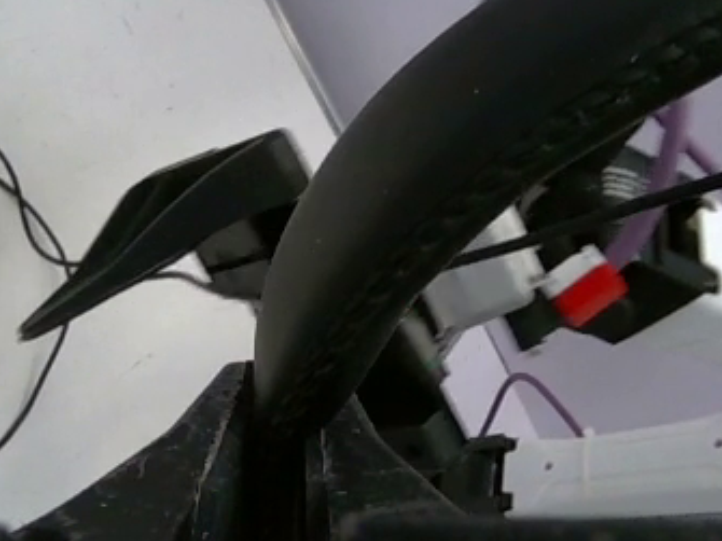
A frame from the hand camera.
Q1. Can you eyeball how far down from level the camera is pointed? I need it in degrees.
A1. 34

